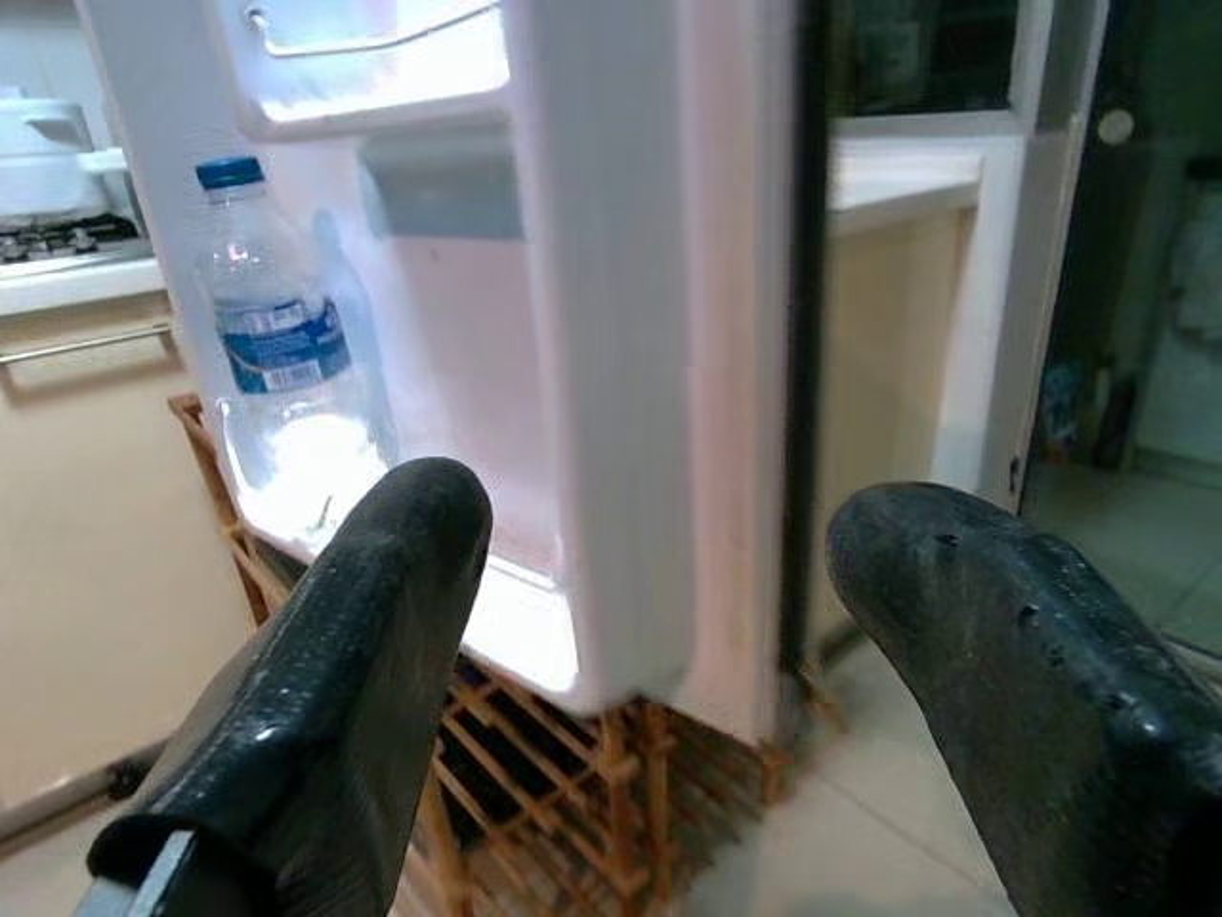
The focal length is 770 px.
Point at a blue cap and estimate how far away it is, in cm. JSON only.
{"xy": [239, 170], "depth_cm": 37.4}
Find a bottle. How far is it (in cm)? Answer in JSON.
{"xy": [308, 438], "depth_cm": 41.8}
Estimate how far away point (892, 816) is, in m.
0.96
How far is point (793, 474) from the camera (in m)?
0.29
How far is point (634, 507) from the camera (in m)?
0.28
